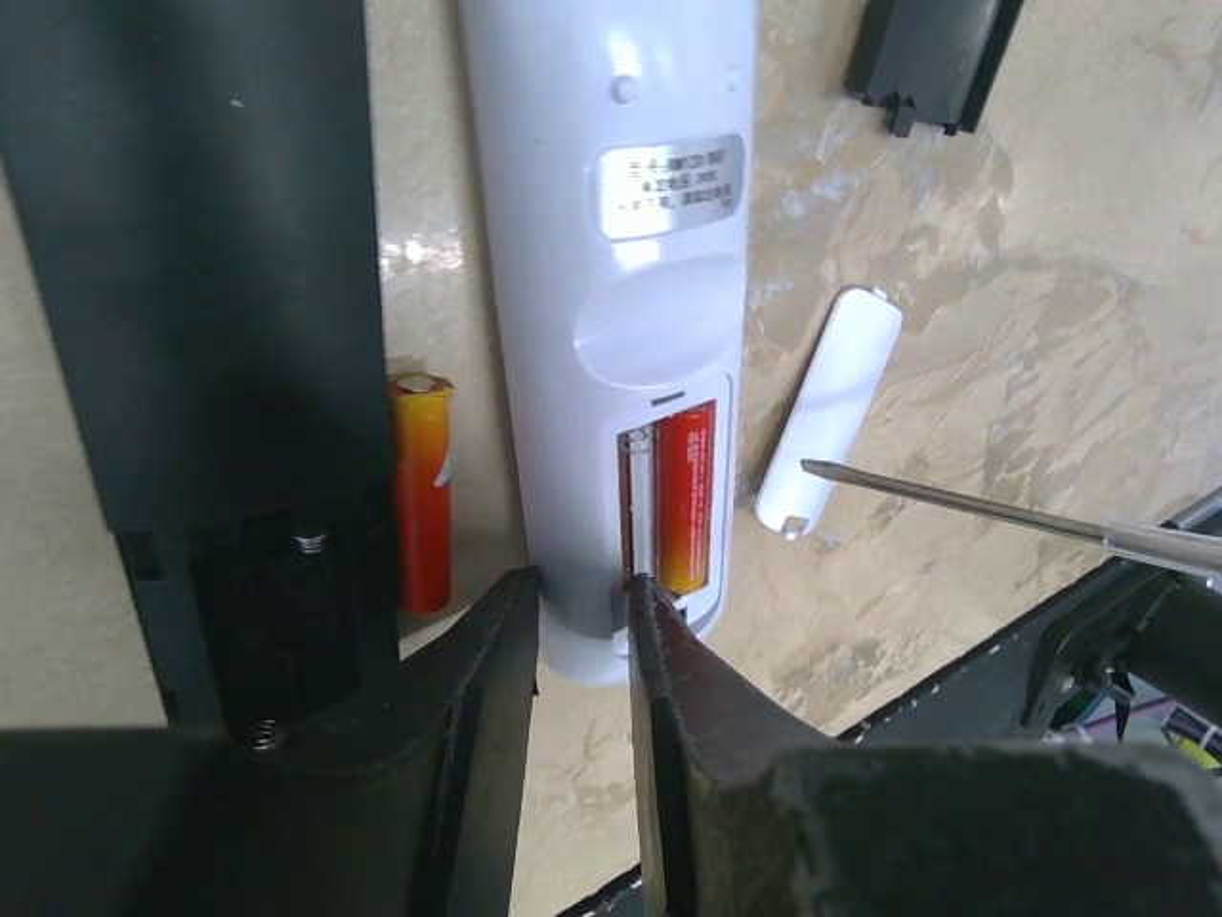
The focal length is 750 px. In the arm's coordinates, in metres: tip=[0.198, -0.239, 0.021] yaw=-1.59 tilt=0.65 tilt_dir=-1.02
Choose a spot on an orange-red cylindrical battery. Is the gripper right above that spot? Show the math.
Orange-red cylindrical battery: at (422, 396)
Spot straight below the gripper: (582, 587)
Error right in the picture ≈ -0.027 m
Error up in the picture ≈ 0.047 m
Picture right, in the arm's axes = (cos(yaw), sin(yaw)) = (cos(-1.59), sin(-1.59)) = (-0.019, -1.000)
Picture up, in the arm's axes = (-sin(yaw), cos(yaw)) = (1.000, -0.019)
Move = error right · picture right + error up · picture up = -0.027 · (-0.019, -1.000) + 0.047 · (1.000, -0.019) = (0.048, 0.026) m
Target = tip + move = (0.198, -0.239) + (0.048, 0.026) = (0.246, -0.213) m
Distance to move = √(0.048² + 0.026²) = 0.055 m
Lined up (within 0.02 m)? 0.055 ≥ 0.02, so no
